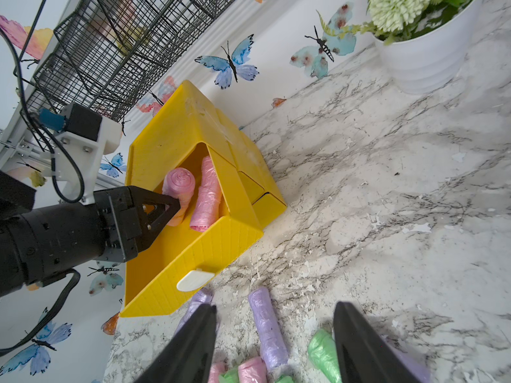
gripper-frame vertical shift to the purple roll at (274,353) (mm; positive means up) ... -247
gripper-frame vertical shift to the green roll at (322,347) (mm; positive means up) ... -206
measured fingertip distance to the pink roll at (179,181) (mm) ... 236
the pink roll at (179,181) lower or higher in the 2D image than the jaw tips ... higher
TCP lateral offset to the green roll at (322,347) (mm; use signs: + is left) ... -68
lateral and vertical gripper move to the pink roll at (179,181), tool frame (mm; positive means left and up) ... 120, -28
